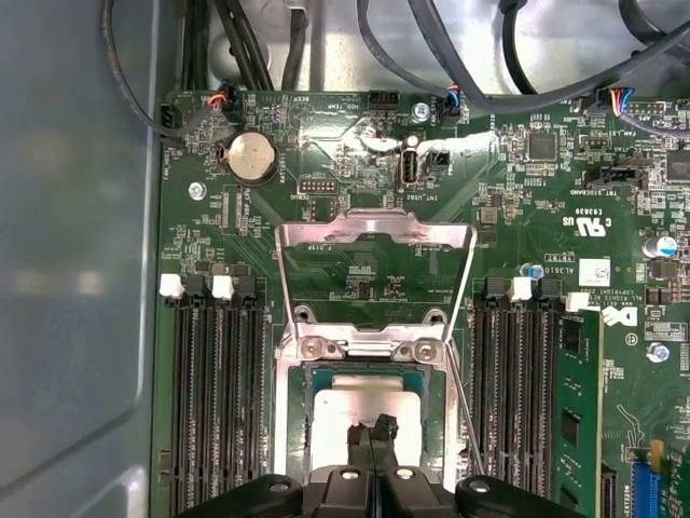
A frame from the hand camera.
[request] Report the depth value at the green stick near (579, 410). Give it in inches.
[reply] 6.1 inches or so.
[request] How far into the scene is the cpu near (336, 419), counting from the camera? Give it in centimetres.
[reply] Maybe 17.1 centimetres.
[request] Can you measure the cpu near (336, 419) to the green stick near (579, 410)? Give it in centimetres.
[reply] I'd say 9.1 centimetres.
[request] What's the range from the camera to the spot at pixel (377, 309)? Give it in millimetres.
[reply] 181 millimetres or so.
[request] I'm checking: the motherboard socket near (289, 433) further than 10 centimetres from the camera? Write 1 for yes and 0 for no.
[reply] 1
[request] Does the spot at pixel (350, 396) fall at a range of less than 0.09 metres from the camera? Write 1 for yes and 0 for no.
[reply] 0
